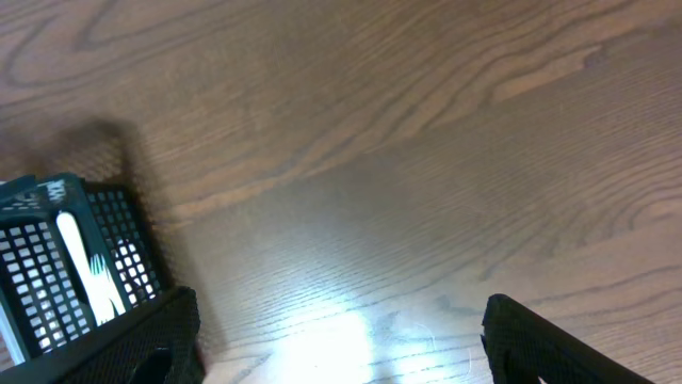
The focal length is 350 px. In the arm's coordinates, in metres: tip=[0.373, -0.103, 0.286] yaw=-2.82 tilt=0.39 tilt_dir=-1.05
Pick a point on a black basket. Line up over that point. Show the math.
Black basket: at (44, 298)
Spot straight below the gripper: (360, 210)
Gap right in the picture ≈ -0.348 m
Gap up in the picture ≈ -0.099 m
Picture right, in the arm's axes = (cos(yaw), sin(yaw)) = (cos(-2.82), sin(-2.82)) = (-0.949, -0.316)
Picture up, in the arm's axes = (-sin(yaw), cos(yaw)) = (0.316, -0.949)
Move = gap right × picture right + gap up × picture up = -0.348 × (-0.949, -0.316) + (-0.099) × (0.316, -0.949) = (0.299, 0.204) m
Goal = tip + move = (0.373, -0.103) + (0.299, 0.204) = (0.672, 0.101) m
Length of the move = √(0.299² + 0.204²) = 0.362 m
Lined up already (within 0.02 m)? 0.362 ≥ 0.02, so no
